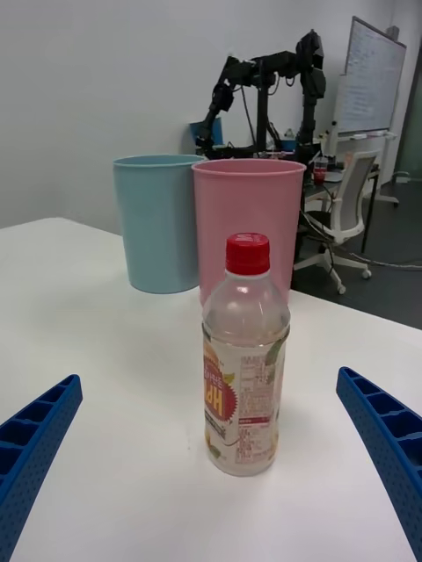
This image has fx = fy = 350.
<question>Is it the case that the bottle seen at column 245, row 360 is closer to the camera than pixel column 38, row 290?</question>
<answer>Yes</answer>
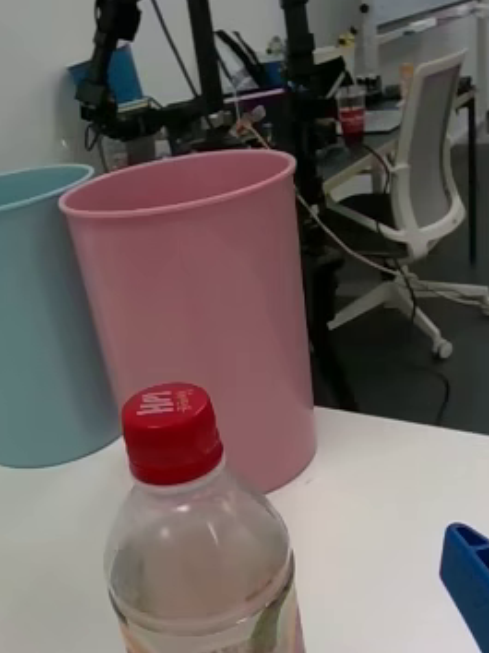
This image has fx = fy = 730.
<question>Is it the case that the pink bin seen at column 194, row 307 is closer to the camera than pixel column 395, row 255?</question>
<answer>Yes</answer>
